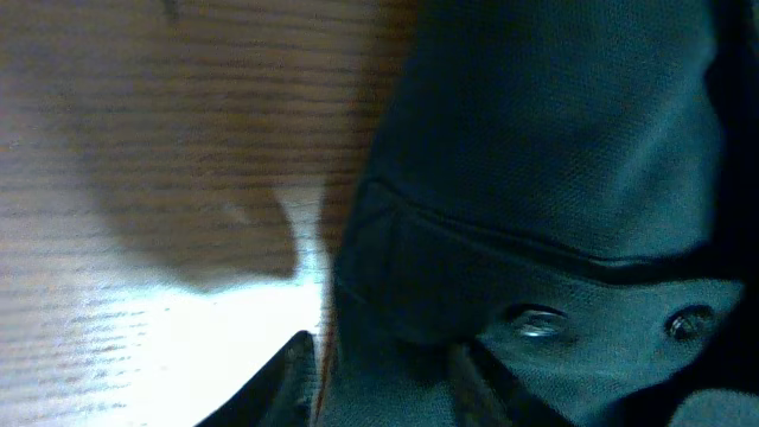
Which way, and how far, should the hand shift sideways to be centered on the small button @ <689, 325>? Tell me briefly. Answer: 8.5 cm right.
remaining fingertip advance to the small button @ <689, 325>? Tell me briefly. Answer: About 1.0 cm, forward only.
